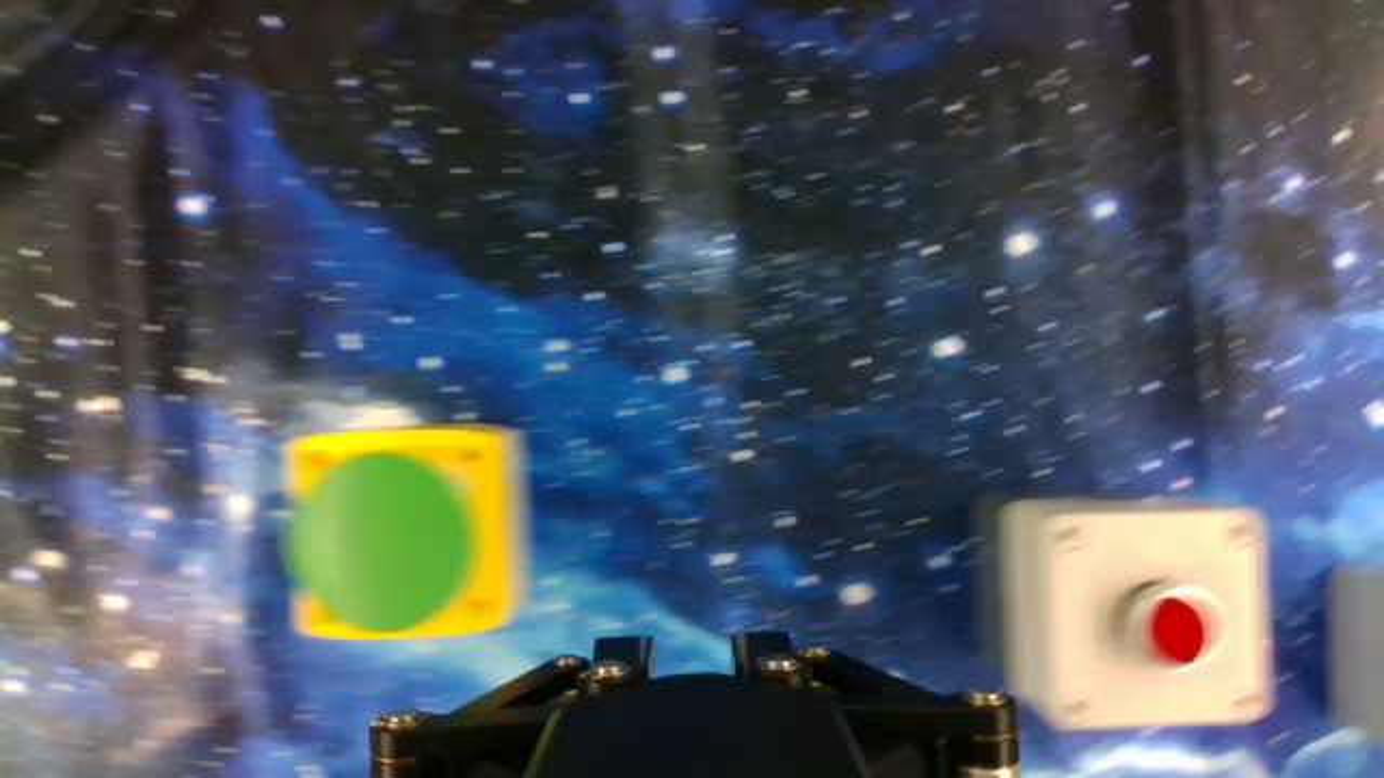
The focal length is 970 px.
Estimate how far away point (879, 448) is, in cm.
41.7
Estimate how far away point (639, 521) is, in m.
0.41
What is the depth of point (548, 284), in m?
0.41
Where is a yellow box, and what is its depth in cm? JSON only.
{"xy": [478, 452], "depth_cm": 35.6}
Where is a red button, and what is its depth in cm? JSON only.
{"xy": [1175, 623], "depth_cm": 32.7}
